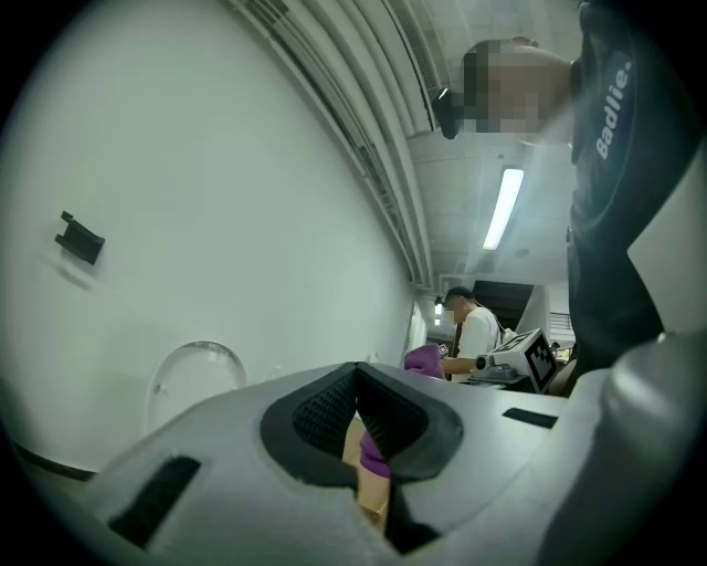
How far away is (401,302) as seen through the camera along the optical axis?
2.99m

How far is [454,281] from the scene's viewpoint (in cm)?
290.8

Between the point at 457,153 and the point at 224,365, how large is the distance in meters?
2.17

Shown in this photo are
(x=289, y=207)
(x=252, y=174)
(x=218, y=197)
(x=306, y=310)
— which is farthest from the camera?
(x=306, y=310)

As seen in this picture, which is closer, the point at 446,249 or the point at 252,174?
the point at 252,174

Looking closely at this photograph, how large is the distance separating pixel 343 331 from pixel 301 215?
100.8cm

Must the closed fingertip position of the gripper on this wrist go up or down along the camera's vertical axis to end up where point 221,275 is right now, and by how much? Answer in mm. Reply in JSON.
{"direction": "up", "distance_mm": 88}

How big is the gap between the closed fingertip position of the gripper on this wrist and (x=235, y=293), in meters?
0.78

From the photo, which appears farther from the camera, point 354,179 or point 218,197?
point 354,179

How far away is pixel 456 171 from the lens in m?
1.34

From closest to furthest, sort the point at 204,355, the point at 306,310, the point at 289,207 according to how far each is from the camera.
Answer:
the point at 204,355, the point at 289,207, the point at 306,310

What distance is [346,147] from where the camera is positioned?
3.617 ft

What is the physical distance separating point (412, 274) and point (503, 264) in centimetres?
155.1

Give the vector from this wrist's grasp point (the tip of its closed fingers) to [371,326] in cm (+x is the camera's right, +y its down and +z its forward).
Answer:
(21.3, 46.6, 187.0)

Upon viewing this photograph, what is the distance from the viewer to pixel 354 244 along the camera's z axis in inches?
58.09

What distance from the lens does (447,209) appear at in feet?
5.87

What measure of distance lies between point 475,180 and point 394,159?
89.8 centimetres

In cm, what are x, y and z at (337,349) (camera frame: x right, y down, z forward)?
(-14.1, 58.2, 140.8)

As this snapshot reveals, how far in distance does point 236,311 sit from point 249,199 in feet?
1.73

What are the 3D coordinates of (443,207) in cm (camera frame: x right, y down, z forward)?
(109.9, -93.9, 179.1)

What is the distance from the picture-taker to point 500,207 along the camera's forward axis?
1173 mm

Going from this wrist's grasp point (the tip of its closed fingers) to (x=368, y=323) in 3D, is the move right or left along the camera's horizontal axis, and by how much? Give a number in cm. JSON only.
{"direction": "right", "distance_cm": 16.4}

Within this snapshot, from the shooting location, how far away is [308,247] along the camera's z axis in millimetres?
1029

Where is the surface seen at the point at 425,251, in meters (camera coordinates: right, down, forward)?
(1.015, -0.456, 2.210)

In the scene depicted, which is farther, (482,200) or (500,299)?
(500,299)

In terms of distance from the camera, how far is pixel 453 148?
1148mm

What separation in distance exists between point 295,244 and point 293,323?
0.48 meters
